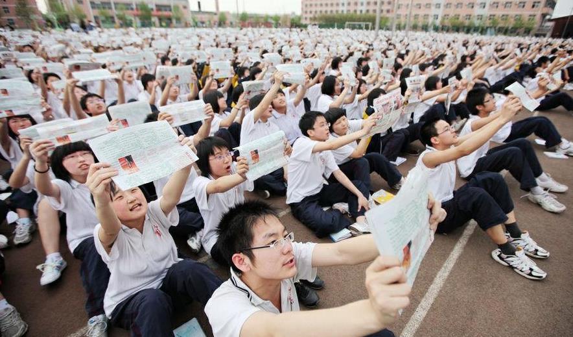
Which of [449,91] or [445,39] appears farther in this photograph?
[445,39]

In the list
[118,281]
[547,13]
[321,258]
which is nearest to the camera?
[321,258]

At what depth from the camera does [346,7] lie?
71.6 metres

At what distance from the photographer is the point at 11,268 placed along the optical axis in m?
2.99

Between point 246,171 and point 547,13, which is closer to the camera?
point 246,171

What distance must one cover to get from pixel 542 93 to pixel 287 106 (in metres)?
3.96

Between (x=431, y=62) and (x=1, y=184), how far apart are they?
40.9 ft

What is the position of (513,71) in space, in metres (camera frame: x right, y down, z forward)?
(8.34, -3.57, 10.08)

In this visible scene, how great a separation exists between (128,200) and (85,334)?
1.35 m

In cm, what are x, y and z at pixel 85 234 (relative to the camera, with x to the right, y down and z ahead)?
(-191, 63, 261)

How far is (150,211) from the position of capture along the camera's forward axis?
2055 mm

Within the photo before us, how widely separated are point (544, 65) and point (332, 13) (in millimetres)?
70148

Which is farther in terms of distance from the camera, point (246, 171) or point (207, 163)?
point (207, 163)

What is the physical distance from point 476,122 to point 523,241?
5.44 feet

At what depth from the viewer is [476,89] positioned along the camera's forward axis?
13.5ft

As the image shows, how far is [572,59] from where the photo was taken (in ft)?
29.5

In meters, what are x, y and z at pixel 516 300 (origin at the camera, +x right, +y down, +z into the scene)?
(2.04, 1.17, 2.44)

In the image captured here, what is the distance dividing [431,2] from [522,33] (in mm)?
19624

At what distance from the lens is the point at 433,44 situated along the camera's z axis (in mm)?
15320

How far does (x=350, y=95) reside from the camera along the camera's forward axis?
5234mm

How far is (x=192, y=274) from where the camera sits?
6.43 feet

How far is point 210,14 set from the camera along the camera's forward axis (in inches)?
2633

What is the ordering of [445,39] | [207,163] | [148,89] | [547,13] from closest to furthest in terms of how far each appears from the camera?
[207,163]
[148,89]
[445,39]
[547,13]
